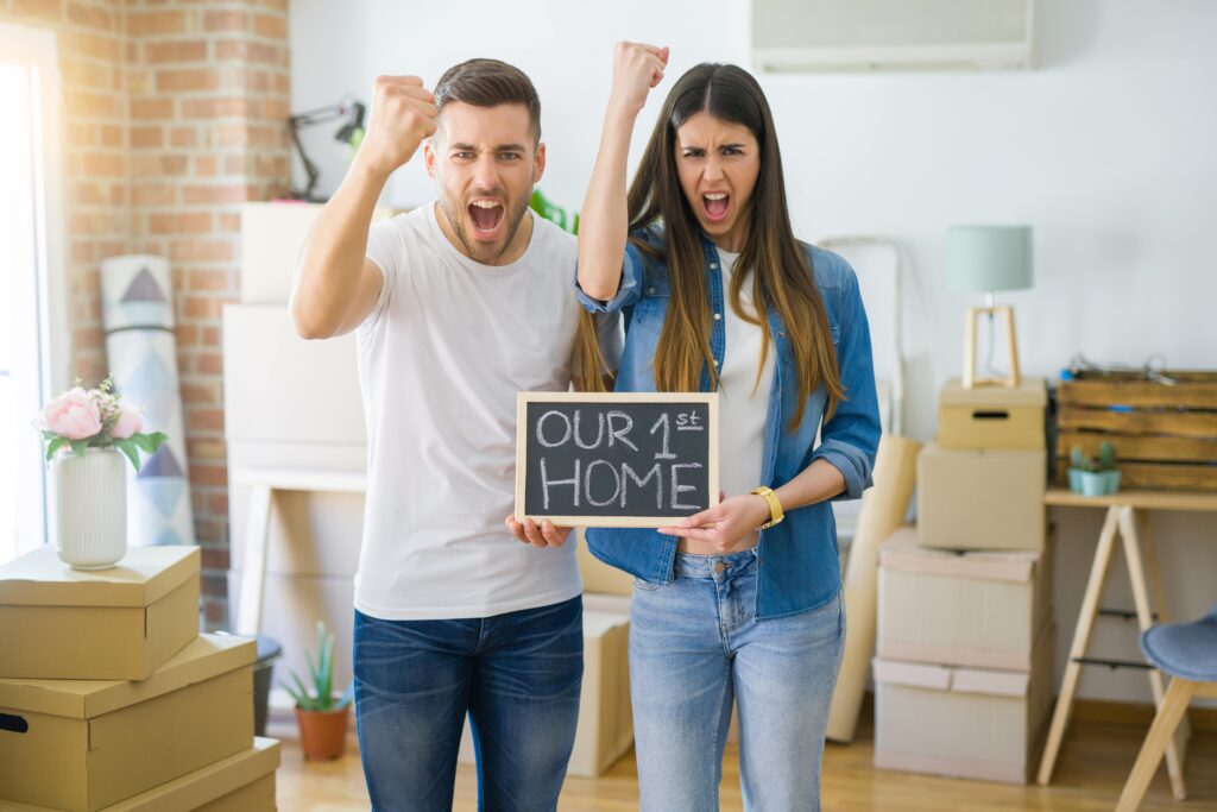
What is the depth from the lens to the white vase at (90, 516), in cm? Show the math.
Opposite edges: (90, 448), (90, 570)
Physical span across the line of sight ≈ 22.4 cm
Span in the image = 570 - 448 = 122 px
Focal length ≈ 1370 px
Depth = focal length × physical span / span in the image = 1370 × 22.4 / 122 = 251.5 cm
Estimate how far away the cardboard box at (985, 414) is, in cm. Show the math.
Opposite edges: (937, 413), (1046, 413)
Physical span across the line of sight ≈ 30.0 cm
Span in the image = 1046 - 937 = 109 px
Depth = focal length × physical span / span in the image = 1370 × 30.0 / 109 = 377.1 cm
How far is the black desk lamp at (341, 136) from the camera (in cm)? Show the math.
Opposite edges: (317, 108), (317, 201)
Physical span across the line of sight ≈ 30.3 cm
Span in the image = 201 - 108 = 93 px
Depth = focal length × physical span / span in the image = 1370 × 30.3 / 93 = 446.4 cm
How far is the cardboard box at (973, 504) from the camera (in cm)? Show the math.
Opposite edges: (916, 497), (1044, 497)
Physical span across the line of sight ≈ 34.3 cm
Span in the image = 1044 - 916 = 128 px
Depth = focal length × physical span / span in the image = 1370 × 34.3 / 128 = 367.1 cm
